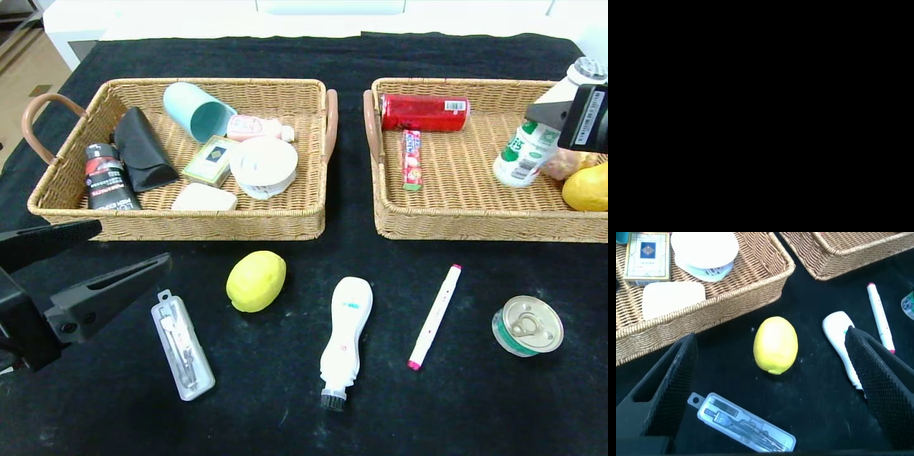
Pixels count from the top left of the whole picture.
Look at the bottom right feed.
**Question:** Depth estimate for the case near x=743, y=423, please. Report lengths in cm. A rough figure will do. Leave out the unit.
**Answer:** 25

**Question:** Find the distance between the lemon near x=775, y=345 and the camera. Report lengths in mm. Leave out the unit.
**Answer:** 257

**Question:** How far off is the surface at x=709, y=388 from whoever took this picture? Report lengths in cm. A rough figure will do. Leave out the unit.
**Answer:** 27

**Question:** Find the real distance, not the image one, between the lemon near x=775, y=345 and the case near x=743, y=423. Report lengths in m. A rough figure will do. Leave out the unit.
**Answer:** 0.11

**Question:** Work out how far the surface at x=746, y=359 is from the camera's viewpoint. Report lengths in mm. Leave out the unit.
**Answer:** 298

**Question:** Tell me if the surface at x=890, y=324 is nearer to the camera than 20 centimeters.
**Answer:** Nope.

